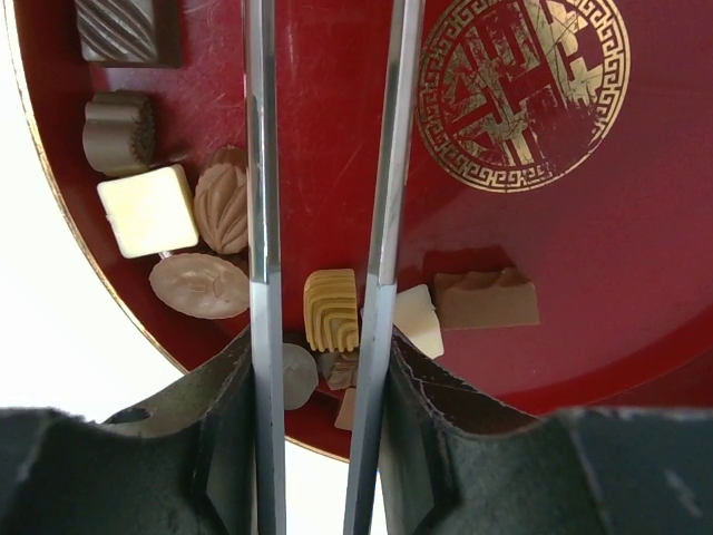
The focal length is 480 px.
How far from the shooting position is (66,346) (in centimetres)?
19.6

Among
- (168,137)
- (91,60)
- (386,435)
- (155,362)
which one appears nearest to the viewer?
(386,435)

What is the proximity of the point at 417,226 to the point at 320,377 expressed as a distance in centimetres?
6.9

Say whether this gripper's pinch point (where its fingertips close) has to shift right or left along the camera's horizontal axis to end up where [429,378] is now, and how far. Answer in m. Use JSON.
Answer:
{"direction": "right", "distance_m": 0.025}

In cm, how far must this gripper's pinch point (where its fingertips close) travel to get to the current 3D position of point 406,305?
4.2

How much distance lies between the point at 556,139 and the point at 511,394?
0.107 m

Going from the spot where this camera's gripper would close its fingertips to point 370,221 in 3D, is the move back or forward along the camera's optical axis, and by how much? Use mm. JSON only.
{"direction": "forward", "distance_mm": 26}

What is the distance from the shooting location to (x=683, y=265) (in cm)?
19.2

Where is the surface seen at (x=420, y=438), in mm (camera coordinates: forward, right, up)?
(69, 9, -24)

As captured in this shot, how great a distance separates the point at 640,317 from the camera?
0.656 feet

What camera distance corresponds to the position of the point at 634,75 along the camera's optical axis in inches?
6.36

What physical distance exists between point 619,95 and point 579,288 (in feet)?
0.233

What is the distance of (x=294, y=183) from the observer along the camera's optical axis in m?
0.167

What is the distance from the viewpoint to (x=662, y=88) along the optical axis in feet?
0.538

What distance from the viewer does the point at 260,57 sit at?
0.290 feet

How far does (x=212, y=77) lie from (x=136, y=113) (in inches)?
1.07

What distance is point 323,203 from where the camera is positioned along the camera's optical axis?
0.562ft

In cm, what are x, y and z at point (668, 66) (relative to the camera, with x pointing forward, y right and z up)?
(16.1, 10.1, 6.5)

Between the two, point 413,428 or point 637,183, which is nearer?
point 413,428

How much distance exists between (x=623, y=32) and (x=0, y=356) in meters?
0.265

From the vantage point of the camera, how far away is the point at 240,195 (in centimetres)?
15.4

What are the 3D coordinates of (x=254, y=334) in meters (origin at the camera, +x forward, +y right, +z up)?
(0.100, -0.021, -0.014)

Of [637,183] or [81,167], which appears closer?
[81,167]

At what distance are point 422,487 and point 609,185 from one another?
0.483 ft

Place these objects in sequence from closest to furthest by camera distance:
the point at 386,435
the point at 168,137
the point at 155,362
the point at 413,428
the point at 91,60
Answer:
the point at 413,428, the point at 386,435, the point at 91,60, the point at 168,137, the point at 155,362

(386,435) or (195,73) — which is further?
(195,73)

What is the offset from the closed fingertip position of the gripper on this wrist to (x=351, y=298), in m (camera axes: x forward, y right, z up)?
(0.013, 0.009, 0.007)
